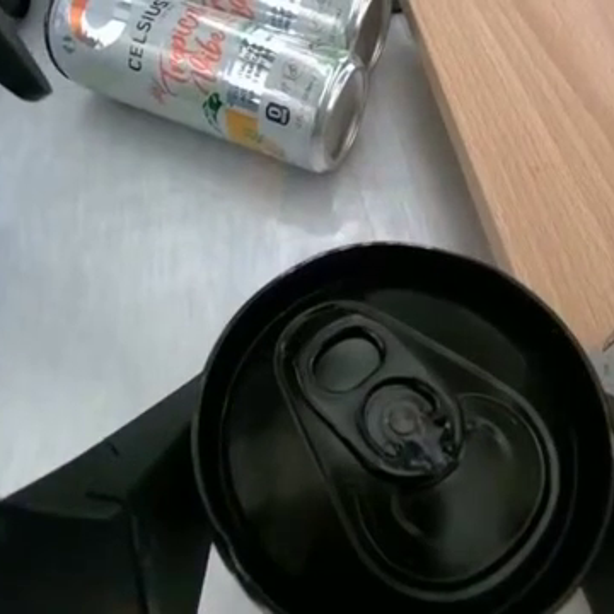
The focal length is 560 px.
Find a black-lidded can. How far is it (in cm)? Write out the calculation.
Pixel: (405, 444)
Edge pixels: (193, 428), (609, 428)
Span in pixels = 609 − 193 = 416 px
True span ≈ 5.8 cm
Depth = focal length × true span / span in pixels = 560 × 5.8 / 416 = 7.8 cm
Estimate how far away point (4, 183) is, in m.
0.29
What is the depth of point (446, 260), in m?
0.08
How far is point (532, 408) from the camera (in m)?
0.08
